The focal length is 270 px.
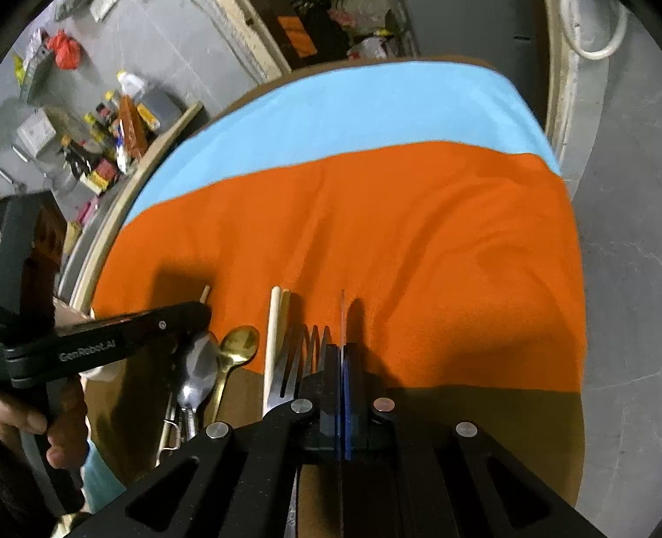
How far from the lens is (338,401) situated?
0.083m

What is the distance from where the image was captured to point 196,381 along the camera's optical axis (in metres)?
0.132

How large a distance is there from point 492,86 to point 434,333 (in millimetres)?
230

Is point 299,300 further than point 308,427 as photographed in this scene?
Yes

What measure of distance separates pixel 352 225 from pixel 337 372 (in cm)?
8.2

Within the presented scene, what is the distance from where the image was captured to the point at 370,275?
13.4 centimetres

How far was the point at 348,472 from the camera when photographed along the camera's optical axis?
9.0 centimetres

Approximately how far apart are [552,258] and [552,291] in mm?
19

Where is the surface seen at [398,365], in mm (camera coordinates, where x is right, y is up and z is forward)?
(30, -42, 111)

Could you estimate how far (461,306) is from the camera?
0.112 metres

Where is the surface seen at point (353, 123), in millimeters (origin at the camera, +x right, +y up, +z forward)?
(17, 118, 193)

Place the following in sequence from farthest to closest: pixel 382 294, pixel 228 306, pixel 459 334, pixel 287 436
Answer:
pixel 228 306
pixel 382 294
pixel 459 334
pixel 287 436

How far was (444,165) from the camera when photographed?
14.5 centimetres

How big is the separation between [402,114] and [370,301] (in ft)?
0.495

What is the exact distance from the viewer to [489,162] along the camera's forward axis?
137 mm

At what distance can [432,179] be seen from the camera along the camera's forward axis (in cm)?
14.4

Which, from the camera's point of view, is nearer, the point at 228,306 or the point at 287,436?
the point at 287,436

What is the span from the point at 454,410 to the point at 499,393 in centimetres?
2.2

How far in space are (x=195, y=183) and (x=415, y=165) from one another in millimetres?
218

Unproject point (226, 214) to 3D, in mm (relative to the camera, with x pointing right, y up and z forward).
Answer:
(-83, 44, 200)

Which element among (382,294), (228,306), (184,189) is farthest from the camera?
(184,189)

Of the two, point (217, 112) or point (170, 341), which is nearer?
point (170, 341)

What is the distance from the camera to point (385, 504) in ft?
0.254
